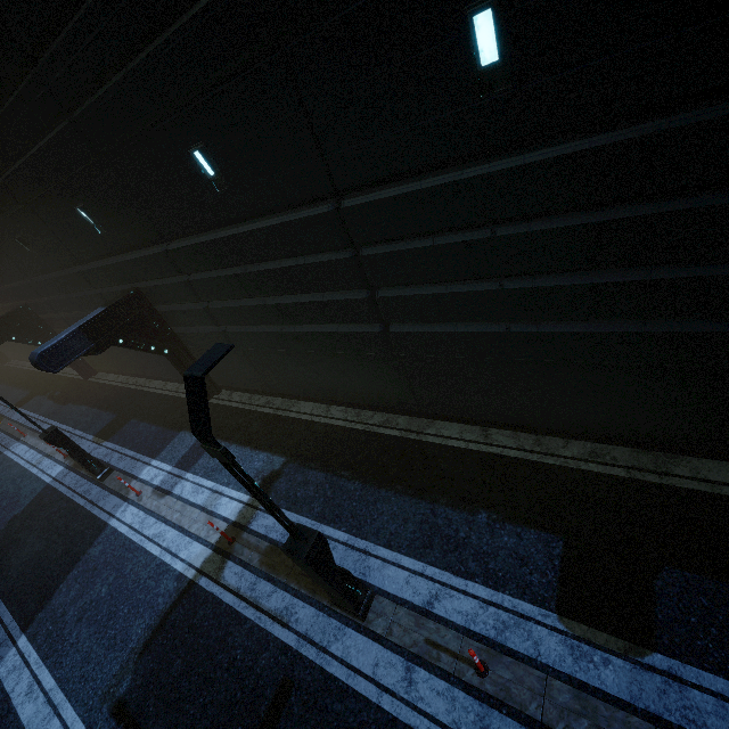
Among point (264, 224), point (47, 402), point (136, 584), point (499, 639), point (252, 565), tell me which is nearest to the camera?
point (499, 639)

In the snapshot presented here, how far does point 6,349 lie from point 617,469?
42.5 m

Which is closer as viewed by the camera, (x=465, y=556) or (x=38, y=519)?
(x=465, y=556)

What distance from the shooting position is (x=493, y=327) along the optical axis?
693cm

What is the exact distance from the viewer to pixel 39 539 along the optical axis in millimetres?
11852

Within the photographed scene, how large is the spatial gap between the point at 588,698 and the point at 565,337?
207 inches

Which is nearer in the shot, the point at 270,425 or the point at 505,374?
the point at 505,374

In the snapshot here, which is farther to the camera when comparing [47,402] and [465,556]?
[47,402]

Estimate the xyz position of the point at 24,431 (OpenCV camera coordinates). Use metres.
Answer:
(-17.67, 3.46, 18.94)

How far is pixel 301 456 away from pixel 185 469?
435 cm

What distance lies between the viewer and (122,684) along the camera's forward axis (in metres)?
7.41

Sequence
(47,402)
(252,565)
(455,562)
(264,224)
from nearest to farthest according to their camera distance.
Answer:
(455,562)
(264,224)
(252,565)
(47,402)

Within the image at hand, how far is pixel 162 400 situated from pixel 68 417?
6.37 m

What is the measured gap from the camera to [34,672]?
27.2 ft

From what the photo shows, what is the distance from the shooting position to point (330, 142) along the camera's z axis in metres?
6.09

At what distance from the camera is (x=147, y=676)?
7.36 m

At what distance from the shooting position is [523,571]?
254 inches

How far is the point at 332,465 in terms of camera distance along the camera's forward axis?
986 cm

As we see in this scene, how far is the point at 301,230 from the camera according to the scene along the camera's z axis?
737 centimetres

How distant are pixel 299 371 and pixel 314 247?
16.4ft

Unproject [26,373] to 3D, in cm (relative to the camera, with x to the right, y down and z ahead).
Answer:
(-2509, 63, 2708)

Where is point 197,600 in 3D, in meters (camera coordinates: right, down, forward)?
(-3.76, 5.33, 8.22)

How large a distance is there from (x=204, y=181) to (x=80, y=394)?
18.1 m
